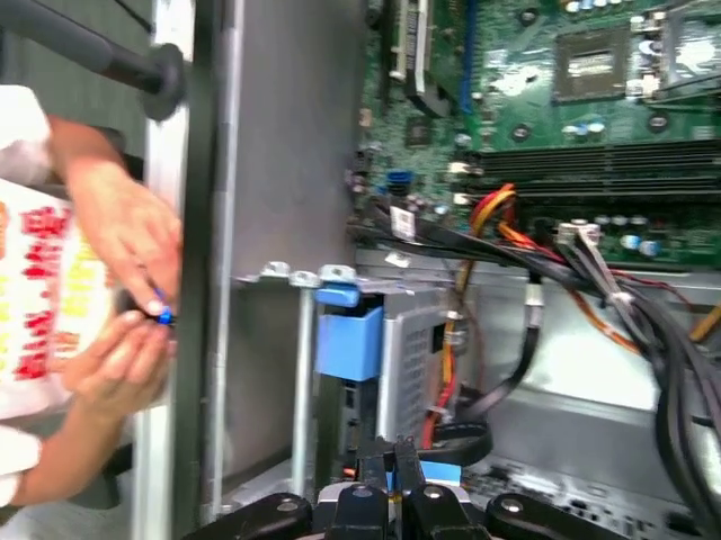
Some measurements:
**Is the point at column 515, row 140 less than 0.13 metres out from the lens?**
no

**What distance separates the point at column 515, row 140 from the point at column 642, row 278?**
0.114 metres

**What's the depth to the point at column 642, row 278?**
0.256 metres

